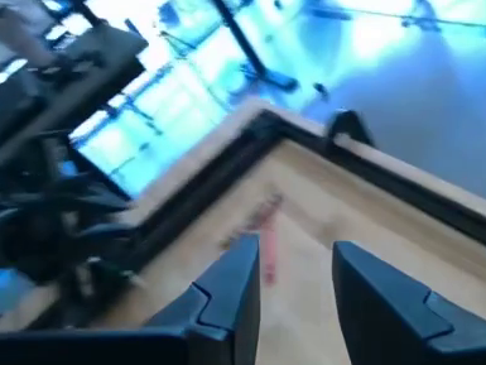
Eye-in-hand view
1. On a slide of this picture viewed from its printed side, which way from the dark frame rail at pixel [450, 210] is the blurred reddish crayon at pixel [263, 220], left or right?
left
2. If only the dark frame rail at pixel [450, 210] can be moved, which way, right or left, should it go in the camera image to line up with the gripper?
left
